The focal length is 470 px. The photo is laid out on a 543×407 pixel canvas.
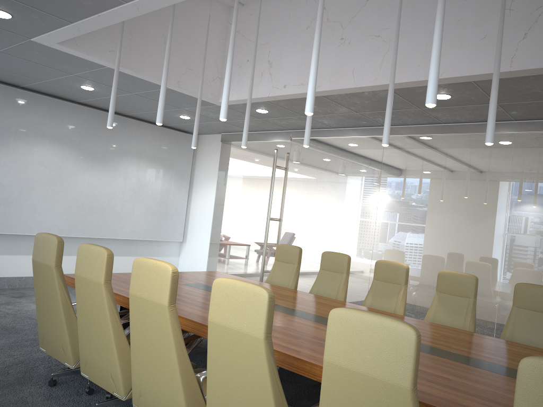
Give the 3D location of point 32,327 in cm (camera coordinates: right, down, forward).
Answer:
(-309, 161, 608)

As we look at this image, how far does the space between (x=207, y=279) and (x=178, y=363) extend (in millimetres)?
2965

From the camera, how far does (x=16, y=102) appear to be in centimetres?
797

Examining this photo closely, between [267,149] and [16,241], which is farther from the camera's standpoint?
[267,149]

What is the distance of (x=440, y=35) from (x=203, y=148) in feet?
27.1

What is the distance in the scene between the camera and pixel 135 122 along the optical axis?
31.9 ft

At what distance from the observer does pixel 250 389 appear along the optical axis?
2.56 m

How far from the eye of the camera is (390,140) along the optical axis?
7.84 metres

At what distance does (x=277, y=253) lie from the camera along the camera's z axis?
6.88 metres

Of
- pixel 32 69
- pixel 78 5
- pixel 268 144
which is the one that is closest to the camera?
pixel 78 5

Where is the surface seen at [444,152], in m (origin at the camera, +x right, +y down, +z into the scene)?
(2.65, -0.78, 7.23)

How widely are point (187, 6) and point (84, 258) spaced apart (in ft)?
15.1

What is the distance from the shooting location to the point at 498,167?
6709mm

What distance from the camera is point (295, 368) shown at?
9.96 feet

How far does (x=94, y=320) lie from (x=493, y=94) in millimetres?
3838

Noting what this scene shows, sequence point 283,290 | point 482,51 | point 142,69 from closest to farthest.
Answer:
1. point 482,51
2. point 283,290
3. point 142,69

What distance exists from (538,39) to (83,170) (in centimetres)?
763

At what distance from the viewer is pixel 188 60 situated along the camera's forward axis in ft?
22.7

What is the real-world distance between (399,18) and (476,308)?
13.8ft

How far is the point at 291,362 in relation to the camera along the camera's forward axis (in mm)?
3058

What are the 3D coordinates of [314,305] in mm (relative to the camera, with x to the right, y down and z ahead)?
(458, 1083, 4988)

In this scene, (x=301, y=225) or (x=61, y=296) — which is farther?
(x=301, y=225)

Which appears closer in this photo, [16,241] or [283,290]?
[283,290]
